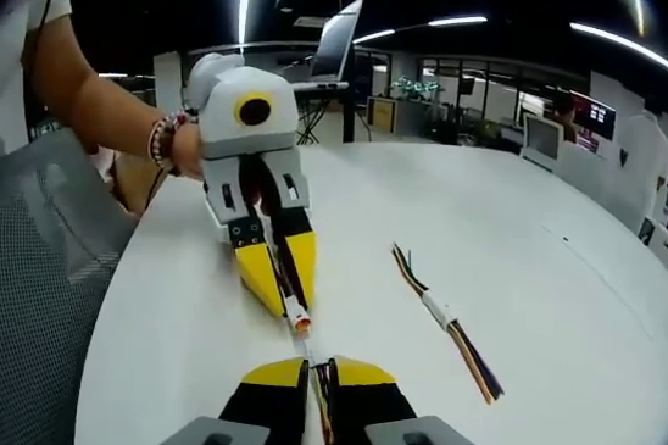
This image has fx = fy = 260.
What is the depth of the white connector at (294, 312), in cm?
16.7
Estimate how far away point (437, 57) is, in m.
4.086
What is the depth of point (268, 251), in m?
0.167
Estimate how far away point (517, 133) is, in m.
2.722
